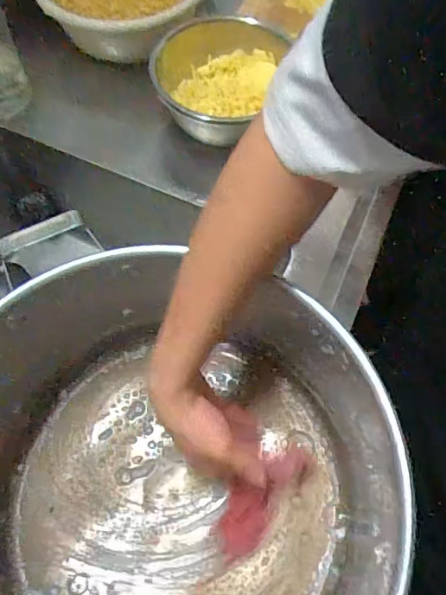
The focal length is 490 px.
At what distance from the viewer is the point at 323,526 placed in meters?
0.490

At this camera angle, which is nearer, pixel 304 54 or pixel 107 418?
pixel 304 54

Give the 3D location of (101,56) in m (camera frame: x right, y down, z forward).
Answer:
(-0.192, -0.381, 0.765)

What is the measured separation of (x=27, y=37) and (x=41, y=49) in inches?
1.05

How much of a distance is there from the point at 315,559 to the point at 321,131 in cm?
40.1

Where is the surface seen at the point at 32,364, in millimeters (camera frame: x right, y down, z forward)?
(-219, 77, 561)

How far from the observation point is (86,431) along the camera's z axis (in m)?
0.547

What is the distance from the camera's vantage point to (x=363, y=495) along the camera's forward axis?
500mm

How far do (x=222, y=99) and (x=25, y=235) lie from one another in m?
0.402

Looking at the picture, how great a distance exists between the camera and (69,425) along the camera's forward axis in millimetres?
548

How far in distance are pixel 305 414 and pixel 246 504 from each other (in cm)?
11.2

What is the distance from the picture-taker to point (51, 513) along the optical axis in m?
0.508

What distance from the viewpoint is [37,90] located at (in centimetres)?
74.6

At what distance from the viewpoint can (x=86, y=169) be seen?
79.2cm

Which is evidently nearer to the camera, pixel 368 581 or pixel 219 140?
pixel 368 581

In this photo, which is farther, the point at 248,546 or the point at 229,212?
the point at 248,546

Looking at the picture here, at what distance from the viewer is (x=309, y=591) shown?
467 mm

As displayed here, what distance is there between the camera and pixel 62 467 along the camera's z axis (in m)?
0.529

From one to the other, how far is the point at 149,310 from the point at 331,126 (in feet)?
1.018

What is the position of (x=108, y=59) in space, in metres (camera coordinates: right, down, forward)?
(-0.181, -0.376, 0.763)

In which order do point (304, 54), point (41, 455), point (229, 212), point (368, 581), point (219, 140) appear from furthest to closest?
point (219, 140) → point (41, 455) → point (368, 581) → point (229, 212) → point (304, 54)

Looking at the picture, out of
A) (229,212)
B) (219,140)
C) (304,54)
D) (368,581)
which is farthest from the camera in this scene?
(219,140)

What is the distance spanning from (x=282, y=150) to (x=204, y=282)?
115 millimetres
